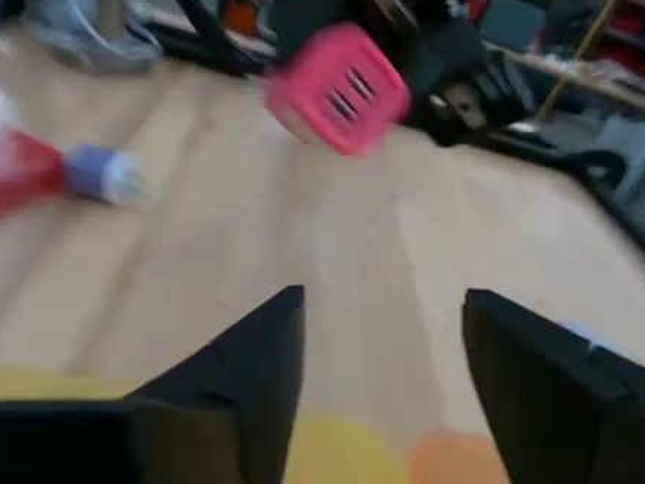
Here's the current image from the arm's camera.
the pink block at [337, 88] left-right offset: left 1 centimetre
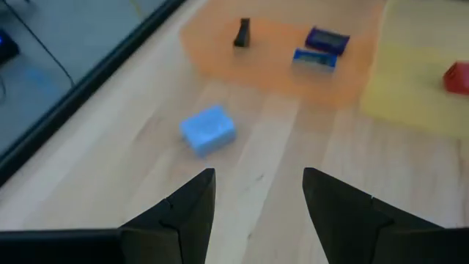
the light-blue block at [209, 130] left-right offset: left 4 centimetres
